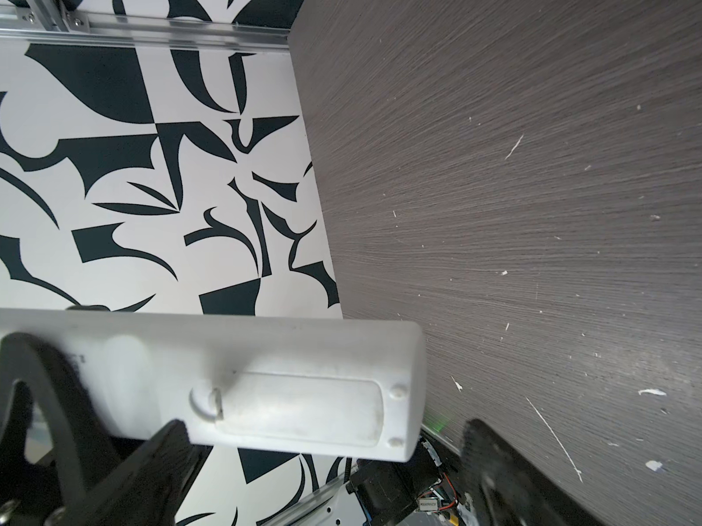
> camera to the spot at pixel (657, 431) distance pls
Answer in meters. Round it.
0.25m
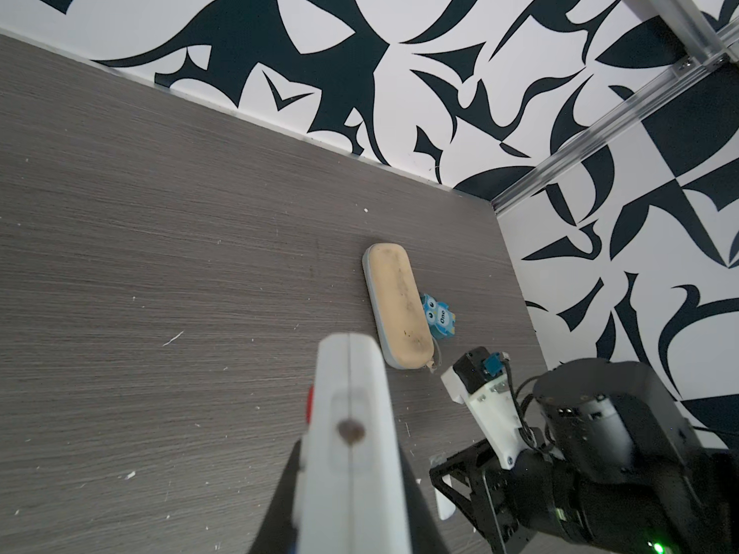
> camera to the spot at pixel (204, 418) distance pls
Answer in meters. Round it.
0.33m
